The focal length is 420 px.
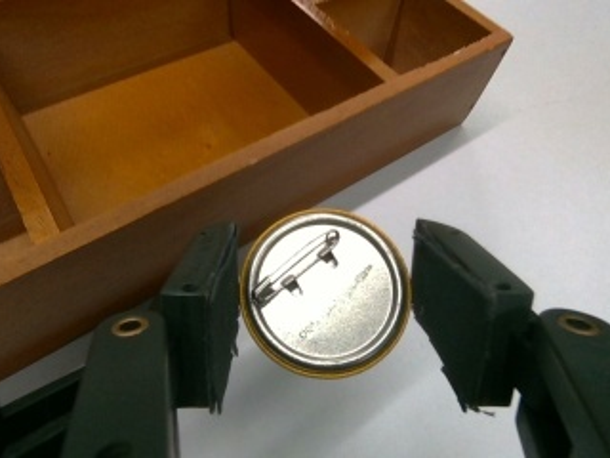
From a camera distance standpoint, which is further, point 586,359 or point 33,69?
point 33,69

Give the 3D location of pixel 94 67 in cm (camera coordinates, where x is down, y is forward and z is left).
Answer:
(-8.0, 19.9, 10.5)

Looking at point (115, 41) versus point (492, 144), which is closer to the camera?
point (115, 41)

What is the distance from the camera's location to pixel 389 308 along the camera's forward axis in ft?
0.31

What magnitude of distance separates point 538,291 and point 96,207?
0.19 metres

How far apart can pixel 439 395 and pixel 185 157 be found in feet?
0.47

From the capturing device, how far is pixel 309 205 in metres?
0.18

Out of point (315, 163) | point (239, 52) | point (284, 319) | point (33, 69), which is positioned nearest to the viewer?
point (284, 319)

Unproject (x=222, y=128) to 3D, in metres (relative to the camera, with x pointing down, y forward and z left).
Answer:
(-0.049, 0.201, 0.041)

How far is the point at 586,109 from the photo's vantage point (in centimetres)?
24.1

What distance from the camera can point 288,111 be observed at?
0.21 m

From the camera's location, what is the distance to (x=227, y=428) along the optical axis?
138 mm

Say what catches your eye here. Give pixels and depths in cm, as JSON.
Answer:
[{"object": "wooden compartment tray", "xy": [164, 216], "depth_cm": 12.1}]

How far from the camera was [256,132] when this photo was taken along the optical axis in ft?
0.66

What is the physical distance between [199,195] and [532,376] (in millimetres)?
95

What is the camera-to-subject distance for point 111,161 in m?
0.18

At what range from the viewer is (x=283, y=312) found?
3.62 inches

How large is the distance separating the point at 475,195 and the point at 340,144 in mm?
83
